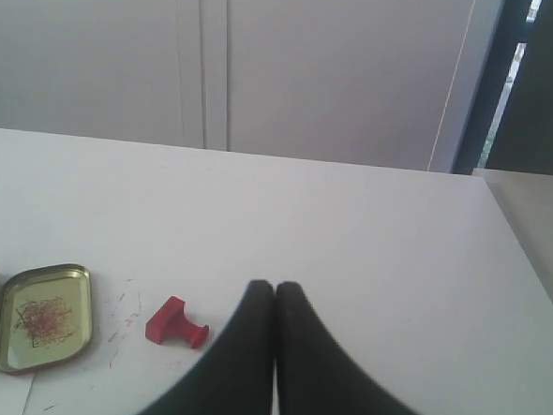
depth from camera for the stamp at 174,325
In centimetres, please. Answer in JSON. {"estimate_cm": 45.0}
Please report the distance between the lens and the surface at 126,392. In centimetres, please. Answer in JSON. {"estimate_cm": 40.1}
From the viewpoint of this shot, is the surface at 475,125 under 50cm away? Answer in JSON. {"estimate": false}
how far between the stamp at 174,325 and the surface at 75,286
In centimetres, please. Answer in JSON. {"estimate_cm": 12.9}
